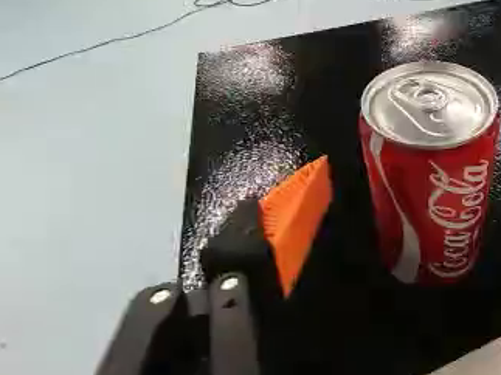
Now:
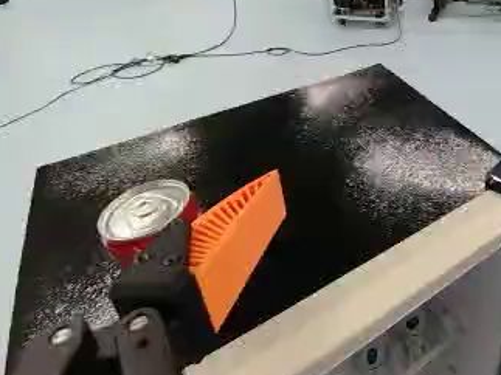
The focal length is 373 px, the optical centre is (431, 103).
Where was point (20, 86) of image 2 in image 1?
[151, 3]
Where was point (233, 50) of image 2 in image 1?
out of view
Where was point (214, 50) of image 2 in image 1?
out of view
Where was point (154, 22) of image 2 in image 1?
out of view
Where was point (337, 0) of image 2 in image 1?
out of view
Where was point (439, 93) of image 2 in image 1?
out of view
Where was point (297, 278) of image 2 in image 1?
out of view
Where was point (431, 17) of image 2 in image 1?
out of view
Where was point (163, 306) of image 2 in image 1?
on the gripper
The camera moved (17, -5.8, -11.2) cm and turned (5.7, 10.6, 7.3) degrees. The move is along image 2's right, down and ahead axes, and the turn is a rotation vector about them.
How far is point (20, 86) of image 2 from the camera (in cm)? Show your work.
Same point in image 1: (151, 3)
Lens distortion: too large to triangulate
Estimated depth ~ 215.2 cm
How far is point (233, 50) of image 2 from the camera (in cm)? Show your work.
Same point in image 1: out of view, so can't triangulate
Estimated depth ~ 261.5 cm
